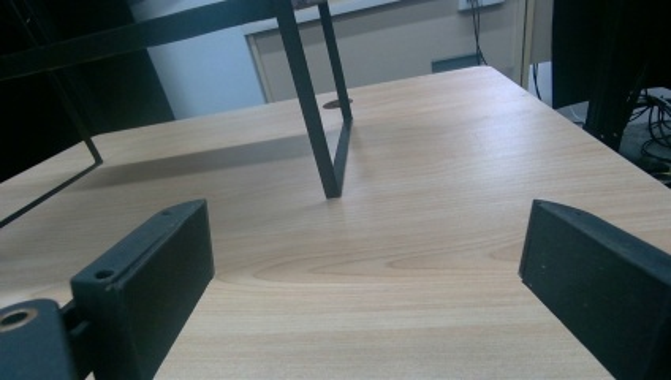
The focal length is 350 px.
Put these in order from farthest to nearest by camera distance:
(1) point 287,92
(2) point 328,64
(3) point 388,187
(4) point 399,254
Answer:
(1) point 287,92 → (2) point 328,64 → (3) point 388,187 → (4) point 399,254

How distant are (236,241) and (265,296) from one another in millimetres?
63

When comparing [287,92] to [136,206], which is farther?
[287,92]

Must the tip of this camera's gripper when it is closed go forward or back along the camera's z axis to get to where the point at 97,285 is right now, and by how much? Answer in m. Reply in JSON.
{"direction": "back", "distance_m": 0.057}

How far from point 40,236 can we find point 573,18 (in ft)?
4.863

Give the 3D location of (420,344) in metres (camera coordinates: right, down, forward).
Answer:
(0.034, 0.062, 0.137)

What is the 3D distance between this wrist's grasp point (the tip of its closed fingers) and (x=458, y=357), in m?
0.070

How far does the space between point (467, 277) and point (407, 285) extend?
1.12 inches

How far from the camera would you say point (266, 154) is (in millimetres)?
368

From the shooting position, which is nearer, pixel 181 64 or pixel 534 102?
pixel 534 102

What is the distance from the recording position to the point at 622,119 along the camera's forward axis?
1.197 metres

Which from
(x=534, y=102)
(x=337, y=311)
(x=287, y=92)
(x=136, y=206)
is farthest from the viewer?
(x=287, y=92)

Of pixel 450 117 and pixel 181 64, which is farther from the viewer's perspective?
pixel 181 64

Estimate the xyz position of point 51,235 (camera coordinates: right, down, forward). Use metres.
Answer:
(-0.249, 0.040, 0.300)

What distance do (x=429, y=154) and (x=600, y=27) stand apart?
4.211 ft

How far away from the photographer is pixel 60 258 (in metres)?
0.259

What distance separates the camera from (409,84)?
1.657 feet

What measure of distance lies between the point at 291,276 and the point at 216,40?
166.4cm

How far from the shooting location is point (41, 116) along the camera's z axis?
60.04 inches

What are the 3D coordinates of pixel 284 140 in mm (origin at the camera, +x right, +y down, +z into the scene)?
(-58, -57, 395)

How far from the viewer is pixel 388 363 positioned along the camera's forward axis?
0.437 feet

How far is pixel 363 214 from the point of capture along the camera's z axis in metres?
0.228

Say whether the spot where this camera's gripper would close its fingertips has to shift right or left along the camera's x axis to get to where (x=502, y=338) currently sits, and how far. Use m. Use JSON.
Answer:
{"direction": "right", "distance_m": 0.056}

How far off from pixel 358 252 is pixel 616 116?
55.86 inches

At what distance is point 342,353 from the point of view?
0.462 feet

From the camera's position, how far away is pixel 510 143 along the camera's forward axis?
10.76 inches

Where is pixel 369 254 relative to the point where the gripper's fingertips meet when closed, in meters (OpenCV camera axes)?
(0.010, 0.029, 0.079)
